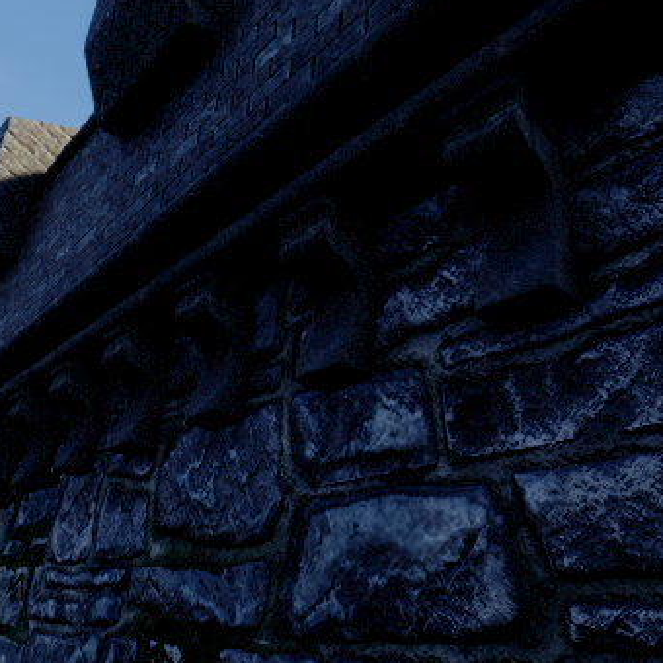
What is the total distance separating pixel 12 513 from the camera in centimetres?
591

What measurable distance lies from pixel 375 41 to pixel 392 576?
224 centimetres

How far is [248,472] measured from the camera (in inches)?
131

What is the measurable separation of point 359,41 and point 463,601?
2.46m

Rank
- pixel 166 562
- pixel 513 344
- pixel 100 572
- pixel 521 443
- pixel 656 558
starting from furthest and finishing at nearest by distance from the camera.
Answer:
1. pixel 100 572
2. pixel 166 562
3. pixel 513 344
4. pixel 521 443
5. pixel 656 558

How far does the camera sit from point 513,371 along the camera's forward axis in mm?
2330

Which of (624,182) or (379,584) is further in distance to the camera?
(379,584)

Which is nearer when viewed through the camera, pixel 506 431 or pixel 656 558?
pixel 656 558

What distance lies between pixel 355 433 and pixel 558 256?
118cm

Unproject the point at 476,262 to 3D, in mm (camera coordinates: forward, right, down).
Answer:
(2656, 611, -282)

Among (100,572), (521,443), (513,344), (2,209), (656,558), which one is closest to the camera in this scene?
(656,558)

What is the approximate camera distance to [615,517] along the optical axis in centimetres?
188

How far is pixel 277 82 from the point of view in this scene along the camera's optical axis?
3.50 m

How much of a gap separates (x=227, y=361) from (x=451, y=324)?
1.50m

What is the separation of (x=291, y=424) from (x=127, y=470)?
181cm

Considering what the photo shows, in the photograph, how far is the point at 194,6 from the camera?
428 centimetres

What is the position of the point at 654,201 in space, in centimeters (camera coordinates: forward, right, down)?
(216, 110, -43)

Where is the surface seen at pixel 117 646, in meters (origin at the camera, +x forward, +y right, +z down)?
(3.71, -1.31, 1.94)

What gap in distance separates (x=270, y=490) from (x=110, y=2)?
13.3 feet

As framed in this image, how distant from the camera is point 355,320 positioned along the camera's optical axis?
290 centimetres

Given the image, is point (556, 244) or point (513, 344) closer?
point (556, 244)

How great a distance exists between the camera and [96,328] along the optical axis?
15.0ft

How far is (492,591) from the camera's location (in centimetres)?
208
